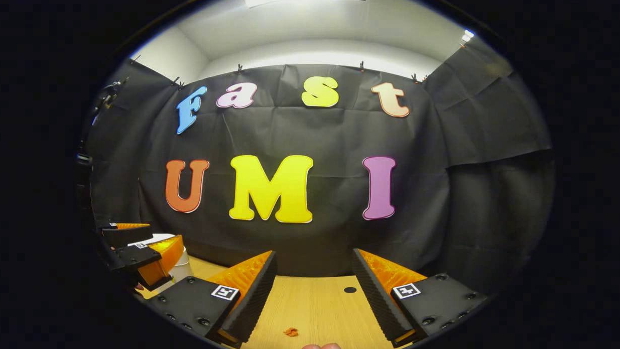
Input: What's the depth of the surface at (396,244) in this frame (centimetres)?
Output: 56.9 centimetres
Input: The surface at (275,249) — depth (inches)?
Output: 23.2 inches
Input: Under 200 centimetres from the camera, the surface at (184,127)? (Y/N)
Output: Y
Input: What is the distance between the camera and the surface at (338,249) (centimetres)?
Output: 59.1 centimetres
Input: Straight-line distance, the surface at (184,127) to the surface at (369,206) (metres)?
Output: 1.046 metres
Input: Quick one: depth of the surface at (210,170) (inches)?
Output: 24.3 inches
